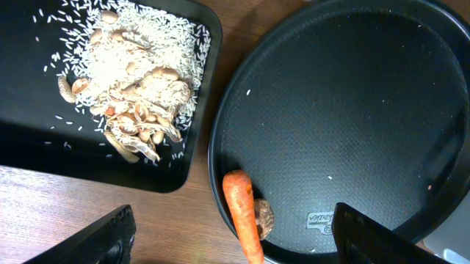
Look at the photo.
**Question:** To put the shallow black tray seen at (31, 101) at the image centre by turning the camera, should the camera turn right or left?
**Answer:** left

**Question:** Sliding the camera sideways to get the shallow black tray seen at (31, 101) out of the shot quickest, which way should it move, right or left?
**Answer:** right

